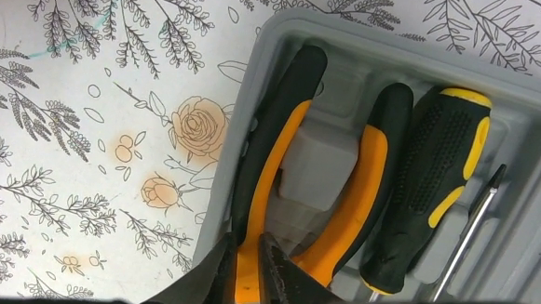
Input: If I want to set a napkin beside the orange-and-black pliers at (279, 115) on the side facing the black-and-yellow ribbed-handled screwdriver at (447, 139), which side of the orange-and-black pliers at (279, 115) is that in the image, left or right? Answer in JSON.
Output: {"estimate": "right"}
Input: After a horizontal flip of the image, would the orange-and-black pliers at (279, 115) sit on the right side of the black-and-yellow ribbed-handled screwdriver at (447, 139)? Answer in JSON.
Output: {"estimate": "yes"}
